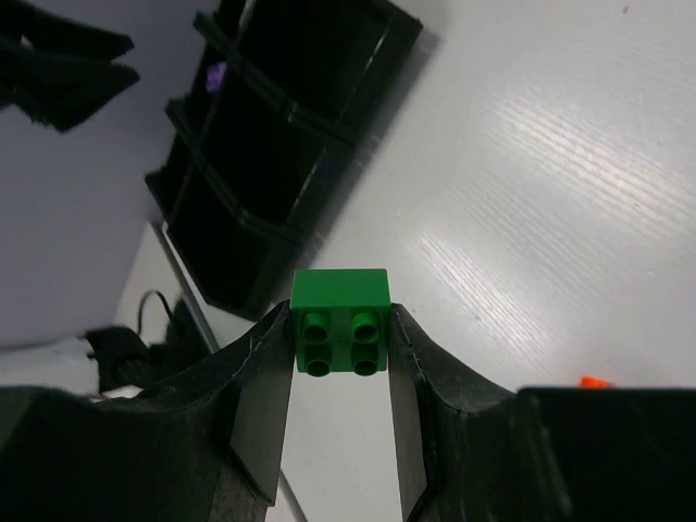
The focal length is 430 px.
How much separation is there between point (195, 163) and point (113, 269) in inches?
17.52

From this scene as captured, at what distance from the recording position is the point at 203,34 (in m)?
0.518

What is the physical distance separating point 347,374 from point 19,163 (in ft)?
1.903

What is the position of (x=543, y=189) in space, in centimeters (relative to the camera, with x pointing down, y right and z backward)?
(-5.0, 13.7, -31.2)

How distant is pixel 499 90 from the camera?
0.337 metres

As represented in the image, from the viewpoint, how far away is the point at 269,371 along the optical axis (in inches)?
4.03

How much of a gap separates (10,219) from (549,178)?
2.526ft

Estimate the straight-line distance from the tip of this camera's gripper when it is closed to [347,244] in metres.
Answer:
0.301

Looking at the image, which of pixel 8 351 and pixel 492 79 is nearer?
pixel 492 79

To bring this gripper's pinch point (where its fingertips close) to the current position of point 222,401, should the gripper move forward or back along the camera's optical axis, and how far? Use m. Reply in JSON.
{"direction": "back", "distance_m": 0.079}

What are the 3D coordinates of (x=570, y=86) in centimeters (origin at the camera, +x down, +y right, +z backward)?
(-12.2, 15.2, -30.1)

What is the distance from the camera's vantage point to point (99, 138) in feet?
2.164

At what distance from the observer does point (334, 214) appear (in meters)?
0.463

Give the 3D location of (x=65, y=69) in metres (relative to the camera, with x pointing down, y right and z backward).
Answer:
(-0.157, -0.240, -0.349)

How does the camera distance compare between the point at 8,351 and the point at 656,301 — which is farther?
the point at 8,351

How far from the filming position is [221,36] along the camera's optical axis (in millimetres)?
490

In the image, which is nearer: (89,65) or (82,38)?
(89,65)

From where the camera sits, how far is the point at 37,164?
636 millimetres

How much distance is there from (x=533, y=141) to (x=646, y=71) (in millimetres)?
79

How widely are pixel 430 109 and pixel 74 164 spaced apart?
58.2 cm

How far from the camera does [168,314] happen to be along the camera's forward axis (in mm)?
723

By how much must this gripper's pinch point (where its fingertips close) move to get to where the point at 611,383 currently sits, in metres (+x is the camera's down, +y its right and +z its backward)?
(0.063, 0.173, -0.128)

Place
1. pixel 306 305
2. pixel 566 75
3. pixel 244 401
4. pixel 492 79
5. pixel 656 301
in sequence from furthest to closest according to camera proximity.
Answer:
pixel 492 79 > pixel 566 75 > pixel 656 301 > pixel 306 305 > pixel 244 401

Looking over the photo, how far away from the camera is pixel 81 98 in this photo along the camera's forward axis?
1.204 ft

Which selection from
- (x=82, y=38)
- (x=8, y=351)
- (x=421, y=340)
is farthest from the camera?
(x=8, y=351)

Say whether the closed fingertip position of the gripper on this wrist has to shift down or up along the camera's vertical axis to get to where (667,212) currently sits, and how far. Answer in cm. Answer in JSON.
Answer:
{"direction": "up", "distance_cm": 4.7}

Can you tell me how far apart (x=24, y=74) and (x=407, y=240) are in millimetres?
343
